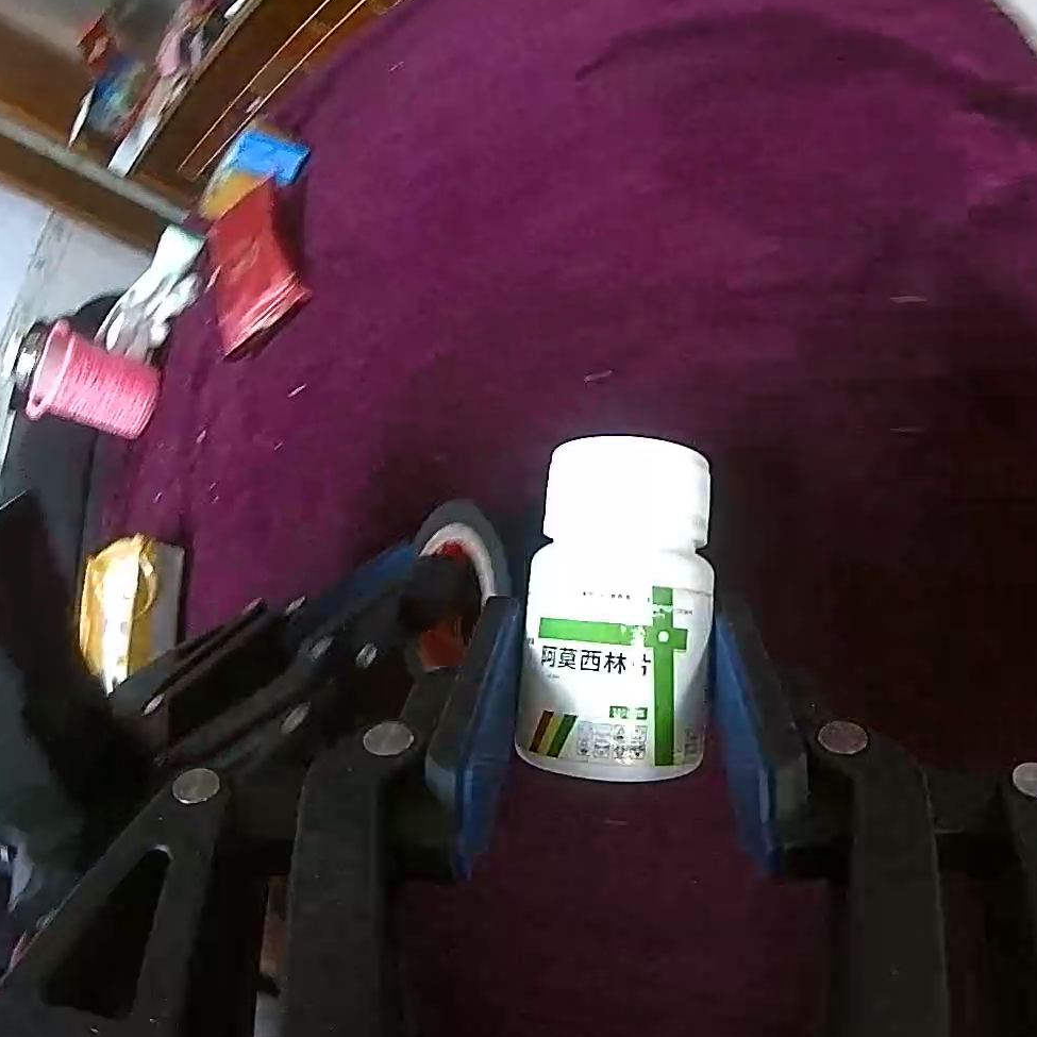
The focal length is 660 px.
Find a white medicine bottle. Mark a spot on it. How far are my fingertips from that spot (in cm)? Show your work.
Where the fingertips would meet: pixel (616, 625), depth ≈ 12.9 cm
White medicine bottle: pixel (618, 652), depth ≈ 10.2 cm
Ahead = object depth − fingertip depth = 10.2 − 12.9 = -2.7 cm
Right of the fingertips ≈ 0.0 cm
Down from the fingertips ≈ -0.3 cm
Distance = √(ahead² + right² + down²) = √((-2.7)² + 0.0² + (-0.3)²) = 2.7 cm
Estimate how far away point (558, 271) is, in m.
0.267
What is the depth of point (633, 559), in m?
0.106
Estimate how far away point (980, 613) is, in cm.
14.0
